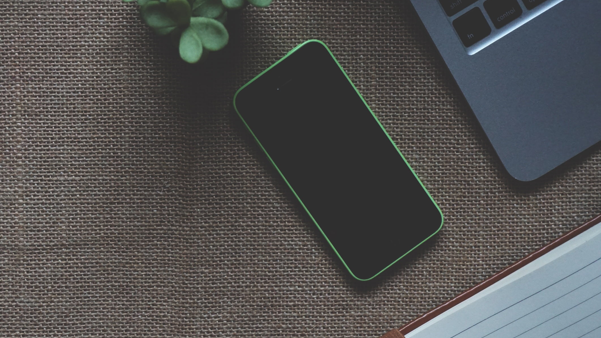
**Question:** How wide is the green phone bezel at (x=293, y=190) from the gripper's point of view (inches)? Answer in JSON.
**Answer:** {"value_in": 2.4}

**Question:** How long is the black phone screen at (x=338, y=159), measured along its longest visible side (inches)? Answer in JSON.
**Answer:** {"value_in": 4.9}

**Question:** What is the maximum extent of the green phone bezel at (x=293, y=190) (inches)? Answer in JSON.
**Answer:** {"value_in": 4.9}

**Question:** Give your best guess for how wide the black phone screen at (x=338, y=159) is. In inches, please. Answer in JSON.
**Answer:** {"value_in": 2.3}

**Question:** the depth at the green phone bezel at (x=293, y=190) (inches)? Answer in JSON.
**Answer:** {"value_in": 15.6}

